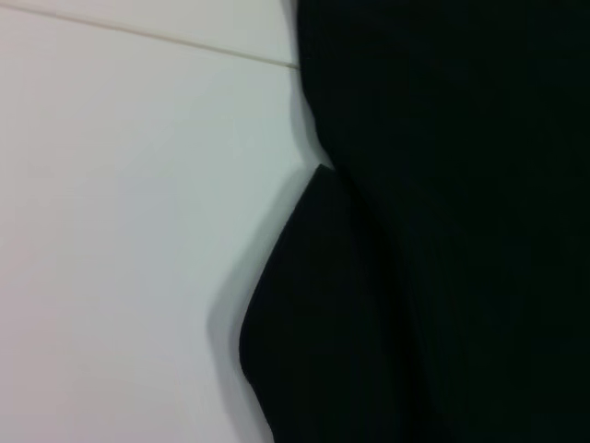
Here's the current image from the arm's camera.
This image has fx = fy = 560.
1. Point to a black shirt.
column 442, row 232
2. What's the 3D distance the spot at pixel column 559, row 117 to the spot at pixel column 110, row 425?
Approximately 317 mm.
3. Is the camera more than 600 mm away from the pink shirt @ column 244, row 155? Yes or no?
No pink shirt in view, so I can't say.
